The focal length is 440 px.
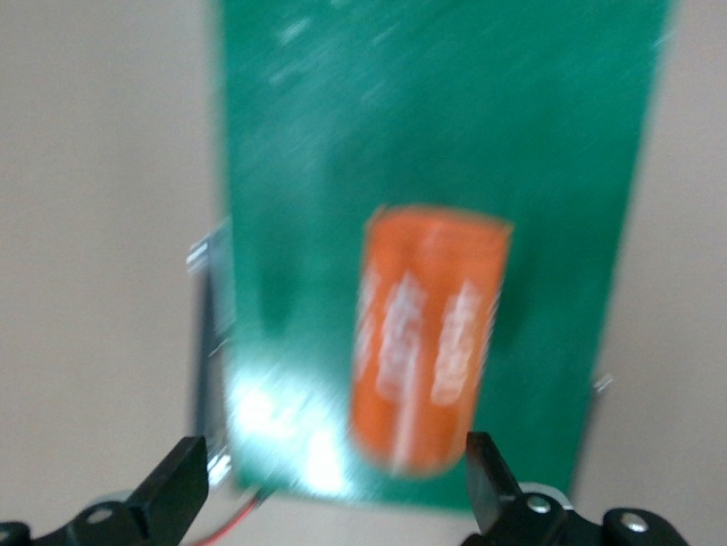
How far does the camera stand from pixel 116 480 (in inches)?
12.14

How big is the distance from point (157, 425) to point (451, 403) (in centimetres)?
22.8

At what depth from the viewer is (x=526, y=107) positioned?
14.8 cm

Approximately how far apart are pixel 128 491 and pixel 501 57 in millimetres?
349

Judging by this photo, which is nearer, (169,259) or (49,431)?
(169,259)

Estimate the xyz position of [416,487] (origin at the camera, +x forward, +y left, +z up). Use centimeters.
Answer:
(20.2, -2.3, -9.6)

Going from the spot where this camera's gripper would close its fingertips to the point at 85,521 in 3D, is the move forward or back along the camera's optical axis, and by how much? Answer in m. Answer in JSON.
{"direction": "back", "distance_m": 0.064}

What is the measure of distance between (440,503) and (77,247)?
0.247m

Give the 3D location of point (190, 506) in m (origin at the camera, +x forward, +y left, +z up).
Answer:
(0.135, 0.055, -0.070)

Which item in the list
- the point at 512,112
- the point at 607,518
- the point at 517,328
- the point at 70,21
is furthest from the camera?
the point at 70,21

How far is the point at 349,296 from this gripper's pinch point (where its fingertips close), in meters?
0.056

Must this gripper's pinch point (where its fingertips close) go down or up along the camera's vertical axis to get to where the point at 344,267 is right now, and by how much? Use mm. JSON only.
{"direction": "up", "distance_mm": 66}

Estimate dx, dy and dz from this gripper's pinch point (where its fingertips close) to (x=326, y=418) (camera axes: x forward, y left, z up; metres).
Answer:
(0.030, 0.008, 0.001)

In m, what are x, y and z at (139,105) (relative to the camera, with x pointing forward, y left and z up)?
(0.232, 0.121, 0.092)

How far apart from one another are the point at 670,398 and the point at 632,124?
175 millimetres

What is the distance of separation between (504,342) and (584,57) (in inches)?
4.06

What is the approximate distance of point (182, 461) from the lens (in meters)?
0.130

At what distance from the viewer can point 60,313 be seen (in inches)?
10.80

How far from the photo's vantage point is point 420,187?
160 millimetres

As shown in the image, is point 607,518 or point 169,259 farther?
point 169,259

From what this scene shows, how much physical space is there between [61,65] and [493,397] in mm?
272

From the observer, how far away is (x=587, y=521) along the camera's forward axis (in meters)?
0.106

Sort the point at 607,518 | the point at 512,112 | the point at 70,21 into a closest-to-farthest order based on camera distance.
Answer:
the point at 607,518
the point at 512,112
the point at 70,21

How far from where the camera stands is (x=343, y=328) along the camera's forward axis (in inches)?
7.07

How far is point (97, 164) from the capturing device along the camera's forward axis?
0.800 ft

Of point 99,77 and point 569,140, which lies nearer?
point 569,140

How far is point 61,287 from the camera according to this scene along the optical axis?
26.9 cm
